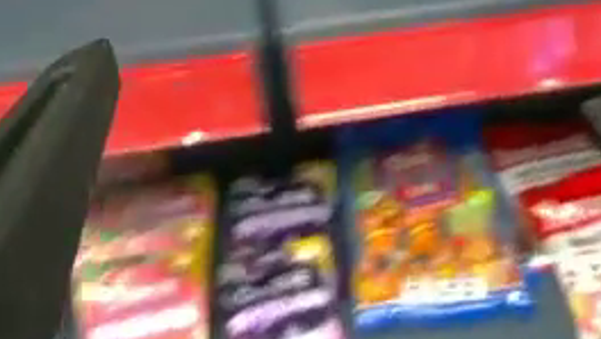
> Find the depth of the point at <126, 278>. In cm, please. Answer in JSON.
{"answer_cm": 70.9}
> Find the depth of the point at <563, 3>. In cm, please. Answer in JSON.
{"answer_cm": 34.5}
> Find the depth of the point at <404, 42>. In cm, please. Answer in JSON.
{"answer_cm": 34.2}
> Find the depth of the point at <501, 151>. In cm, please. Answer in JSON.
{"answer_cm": 78.2}
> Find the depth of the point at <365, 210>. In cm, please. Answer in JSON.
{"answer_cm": 73.3}
